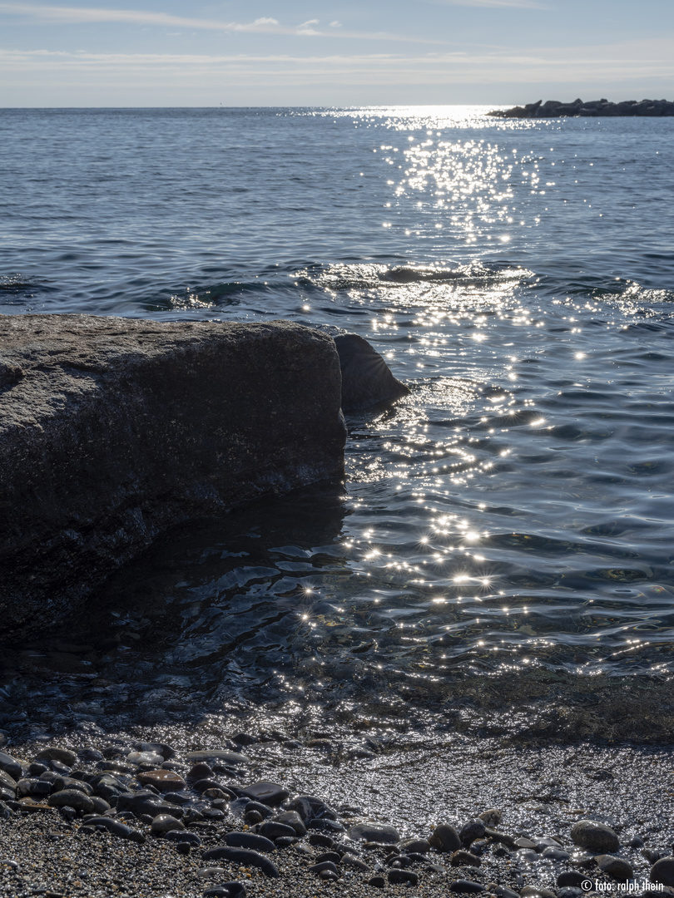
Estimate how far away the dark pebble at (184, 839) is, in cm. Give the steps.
Endpoints: (164, 836), (201, 843)
Physical span: about 13.4 cm
Span in pixels = sqrt((201 - 164)^2 + (843 - 836)^2) = 38 px
Focal length: about 750 px
Distance from the camera = focal length * physical span / span in pixels = 750 * 13.4 / 38 = 264.5 cm
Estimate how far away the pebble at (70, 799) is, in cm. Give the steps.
Endpoints: (49, 797), (94, 804)
Physical span: about 16.8 cm
Span in pixels = sqrt((94 - 49)^2 + (804 - 797)^2) = 46 px
Distance from the camera = focal length * physical span / span in pixels = 750 * 16.8 / 46 = 273.9 cm
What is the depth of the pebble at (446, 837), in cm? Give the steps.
Endpoints: (427, 840), (460, 840)
Physical span: about 12.2 cm
Span in pixels = 460 - 427 = 33 px
Distance from the camera = focal length * physical span / span in pixels = 750 * 12.2 / 33 = 277.3 cm
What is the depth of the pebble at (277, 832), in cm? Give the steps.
Endpoints: (257, 831), (296, 831)
Physical span: about 14.2 cm
Span in pixels = 296 - 257 = 39 px
Distance from the camera = focal length * physical span / span in pixels = 750 * 14.2 / 39 = 273.1 cm
